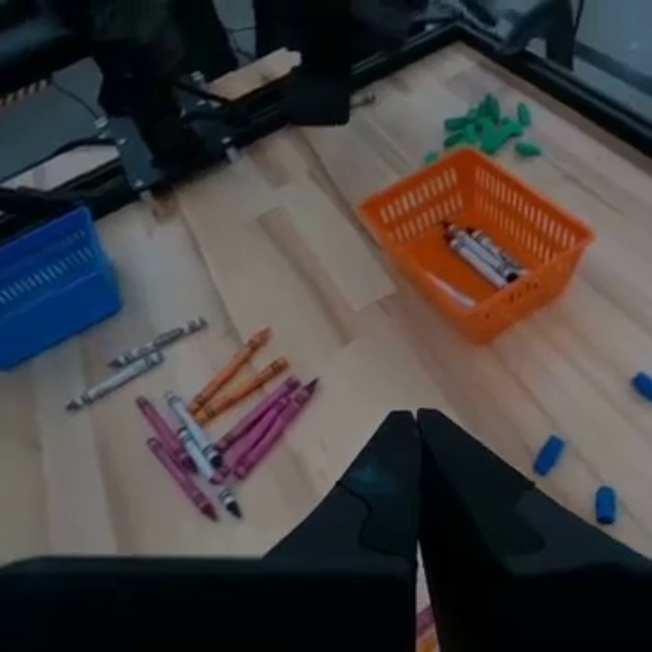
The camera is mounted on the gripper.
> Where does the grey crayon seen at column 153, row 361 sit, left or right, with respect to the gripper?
From what I can see, left.
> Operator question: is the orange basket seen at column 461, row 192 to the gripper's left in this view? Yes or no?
No.
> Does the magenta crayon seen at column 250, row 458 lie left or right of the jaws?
left
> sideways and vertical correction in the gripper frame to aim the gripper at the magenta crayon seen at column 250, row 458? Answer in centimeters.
Go 8.5 cm left and 17.7 cm down.
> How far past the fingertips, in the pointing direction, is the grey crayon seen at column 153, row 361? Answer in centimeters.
36.8 cm forward.
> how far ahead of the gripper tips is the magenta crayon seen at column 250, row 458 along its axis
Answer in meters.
Estimated 0.266 m.
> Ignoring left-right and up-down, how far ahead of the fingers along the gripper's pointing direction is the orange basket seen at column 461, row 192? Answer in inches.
About 16.9 in.
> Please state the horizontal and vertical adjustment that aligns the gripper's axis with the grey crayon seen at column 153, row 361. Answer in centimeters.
It's 18.2 cm left and 14.6 cm down in the gripper's frame.
